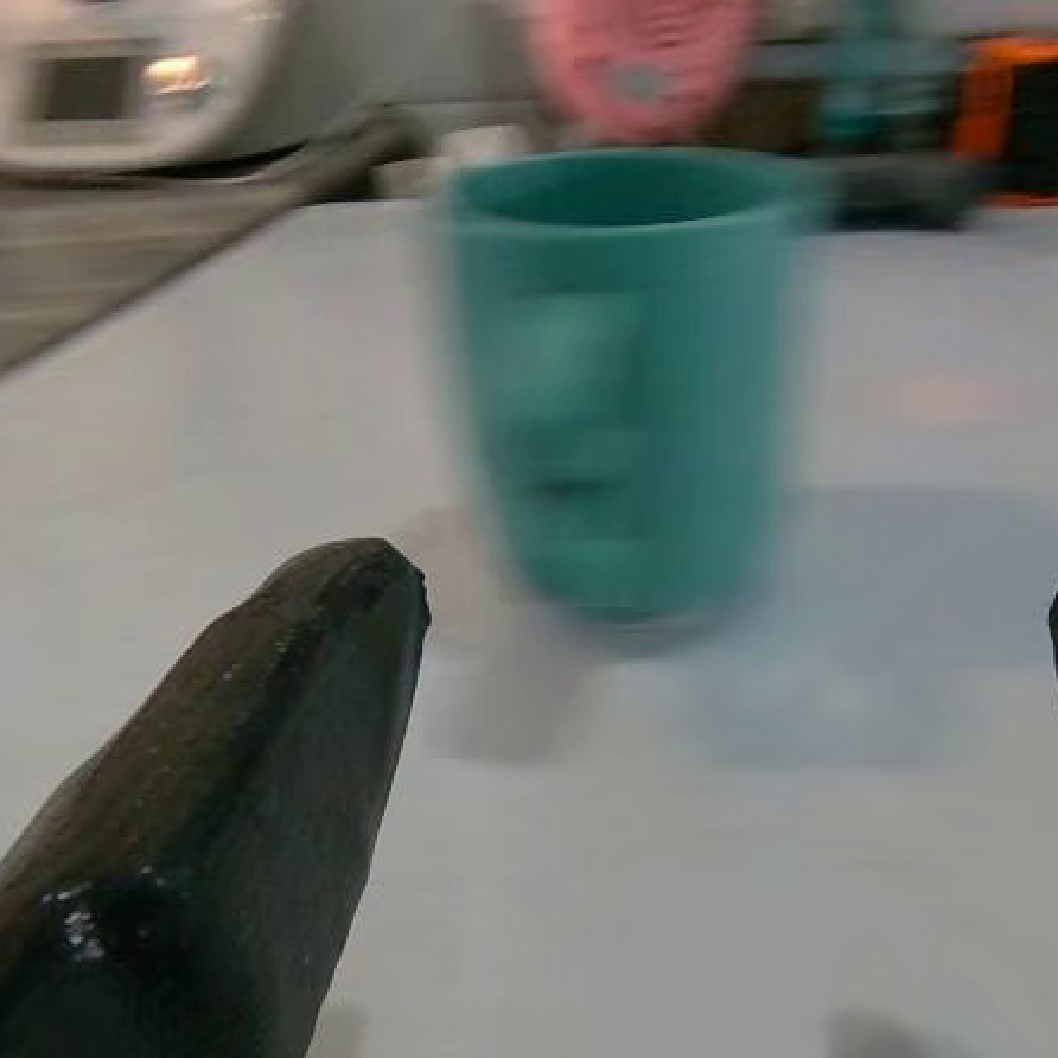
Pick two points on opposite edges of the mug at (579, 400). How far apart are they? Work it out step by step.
True size ≈ 6.7 cm
Edge pixels: (461, 400), (788, 400)
Apparent size = 788 - 461 = 327 px
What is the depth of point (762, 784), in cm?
18.4
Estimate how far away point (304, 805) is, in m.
0.070
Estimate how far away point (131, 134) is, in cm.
73.7
